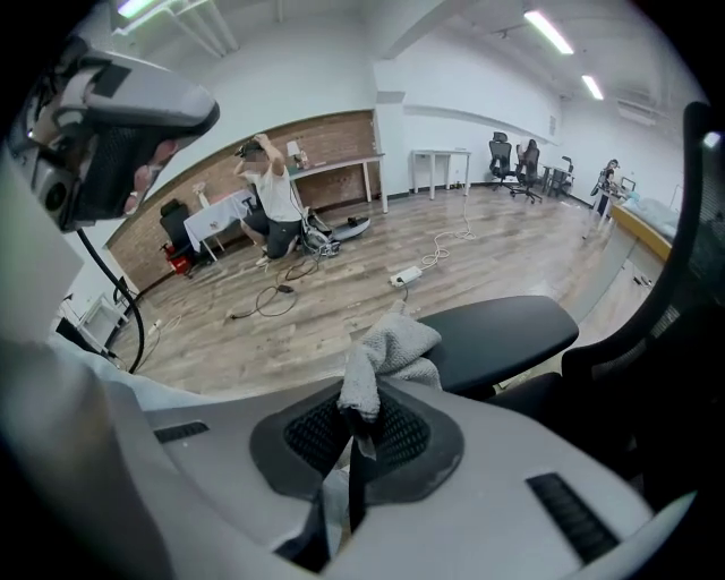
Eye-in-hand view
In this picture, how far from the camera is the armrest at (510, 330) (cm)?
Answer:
14.2 cm
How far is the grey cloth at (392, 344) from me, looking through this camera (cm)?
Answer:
11.6 cm
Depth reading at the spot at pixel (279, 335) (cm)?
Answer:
96.6 cm
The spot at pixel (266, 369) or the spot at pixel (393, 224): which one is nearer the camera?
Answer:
the spot at pixel (266, 369)
